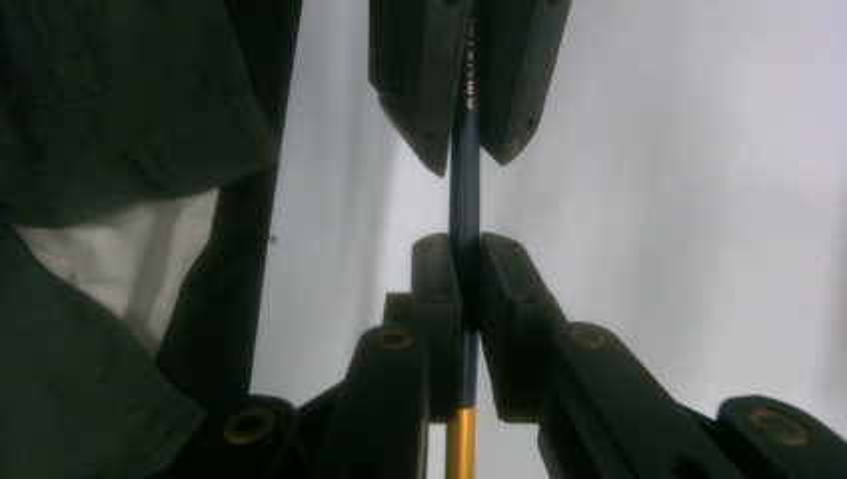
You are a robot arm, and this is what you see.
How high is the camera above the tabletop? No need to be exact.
It's 18 cm up.
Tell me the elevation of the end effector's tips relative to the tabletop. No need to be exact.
The tips are 7 cm up.
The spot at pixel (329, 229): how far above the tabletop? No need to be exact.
Its height is 0 cm.
